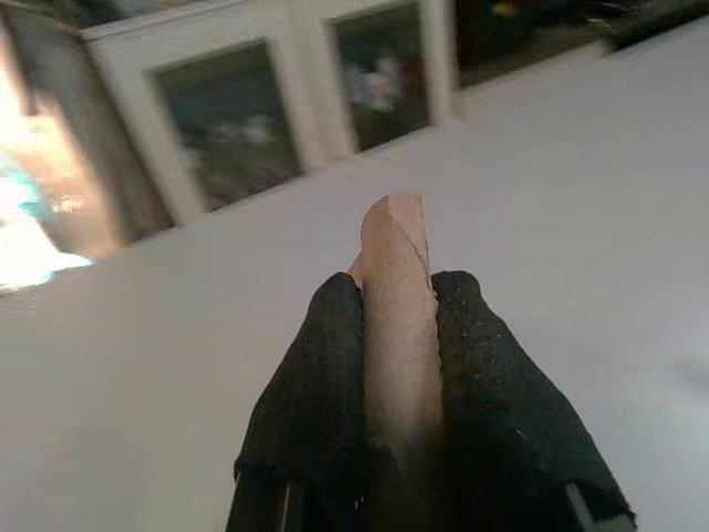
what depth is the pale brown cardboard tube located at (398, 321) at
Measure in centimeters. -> 8 centimeters
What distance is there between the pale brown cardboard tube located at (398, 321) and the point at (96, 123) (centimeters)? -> 106 centimeters
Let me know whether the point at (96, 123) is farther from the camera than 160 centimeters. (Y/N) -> N
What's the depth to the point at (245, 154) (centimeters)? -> 90 centimeters
